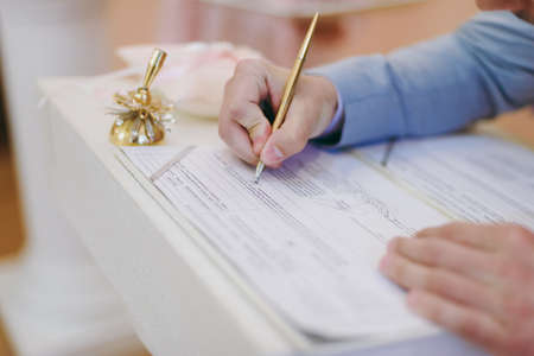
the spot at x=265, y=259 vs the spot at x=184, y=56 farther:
spot at x=184, y=56
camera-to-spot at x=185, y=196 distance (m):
0.55
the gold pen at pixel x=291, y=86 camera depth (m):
0.59
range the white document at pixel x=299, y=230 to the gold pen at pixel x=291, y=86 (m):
0.12
